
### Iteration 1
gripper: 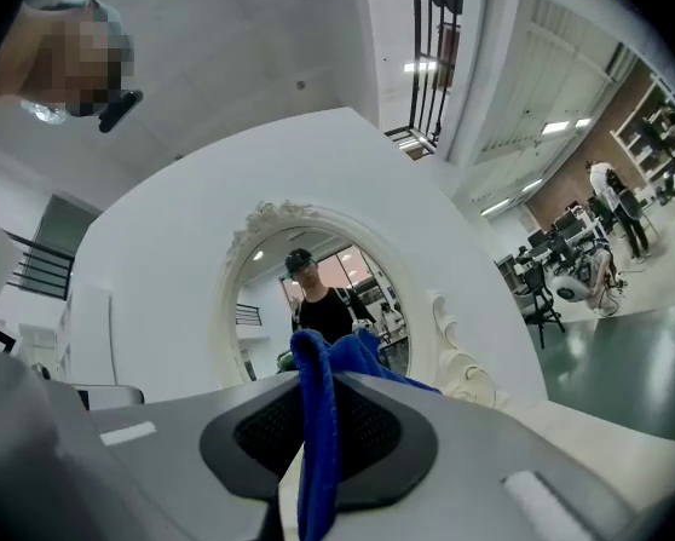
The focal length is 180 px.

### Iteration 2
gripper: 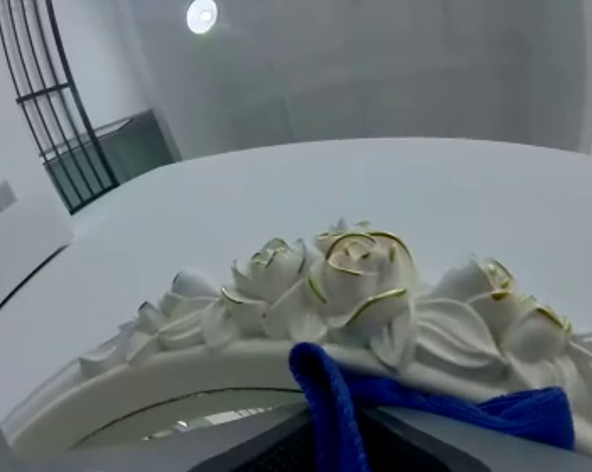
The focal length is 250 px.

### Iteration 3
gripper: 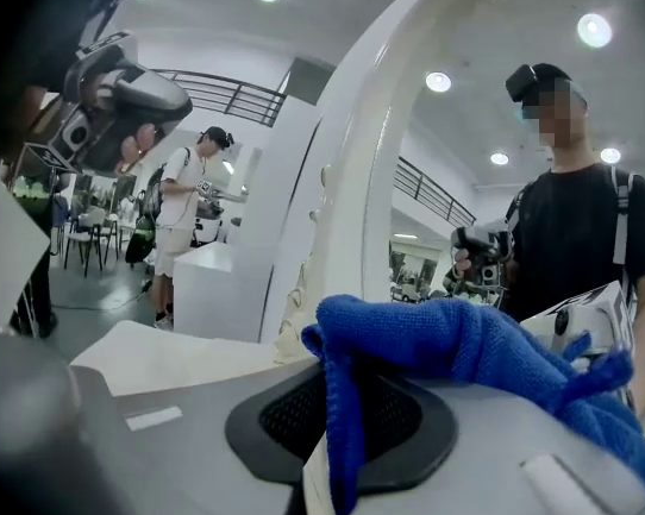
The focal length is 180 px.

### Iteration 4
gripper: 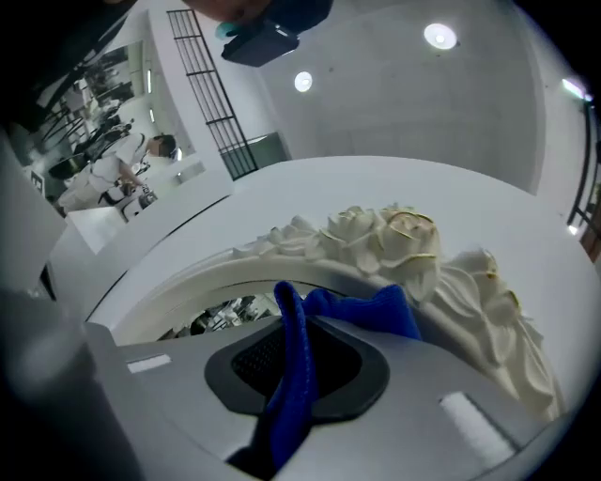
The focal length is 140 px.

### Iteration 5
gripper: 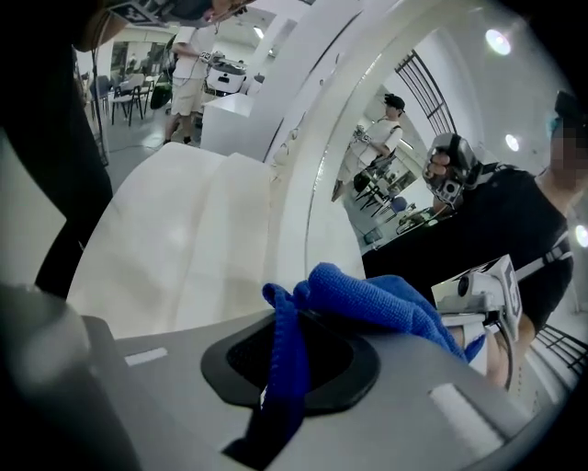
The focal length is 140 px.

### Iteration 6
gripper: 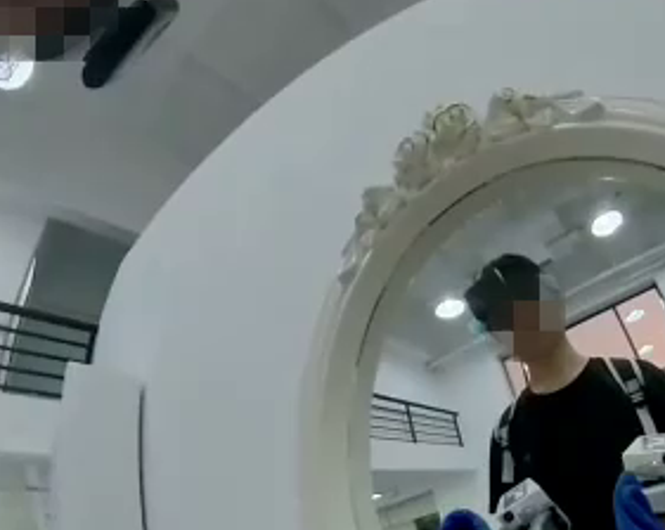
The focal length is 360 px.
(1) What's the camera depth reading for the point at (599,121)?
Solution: Close to 25 centimeters.
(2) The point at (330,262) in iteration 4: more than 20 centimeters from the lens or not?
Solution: no
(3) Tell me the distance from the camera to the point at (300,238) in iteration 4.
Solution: Approximately 14 centimeters.
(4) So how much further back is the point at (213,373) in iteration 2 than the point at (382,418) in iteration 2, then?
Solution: Around 5 centimeters deeper.
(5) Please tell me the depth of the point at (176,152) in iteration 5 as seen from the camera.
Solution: The point at (176,152) in iteration 5 sits about 33 centimeters away.
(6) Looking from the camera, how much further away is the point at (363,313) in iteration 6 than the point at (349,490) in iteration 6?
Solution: The point at (363,313) in iteration 6 is farther by 7 centimeters.
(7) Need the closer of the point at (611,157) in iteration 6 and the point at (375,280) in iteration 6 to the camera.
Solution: That would be the point at (611,157) in iteration 6.
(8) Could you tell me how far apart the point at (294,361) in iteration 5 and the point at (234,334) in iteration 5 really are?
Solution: I'd say 5 centimeters.
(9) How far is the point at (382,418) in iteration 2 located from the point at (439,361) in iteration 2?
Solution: Around 3 centimeters, point to point.
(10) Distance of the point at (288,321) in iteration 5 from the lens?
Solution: Looks like 9 centimeters.
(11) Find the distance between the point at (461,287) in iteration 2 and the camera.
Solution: I'd say 8 centimeters.
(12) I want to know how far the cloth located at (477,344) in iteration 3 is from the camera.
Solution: Estimated at 6 centimeters.
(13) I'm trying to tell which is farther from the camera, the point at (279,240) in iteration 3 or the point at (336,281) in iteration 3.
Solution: The point at (279,240) in iteration 3, by depth.
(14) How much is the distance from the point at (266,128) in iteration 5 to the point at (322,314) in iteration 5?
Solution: About 124 centimeters apart.
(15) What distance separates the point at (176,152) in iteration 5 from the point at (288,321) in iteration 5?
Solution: Looks like 56 centimeters.
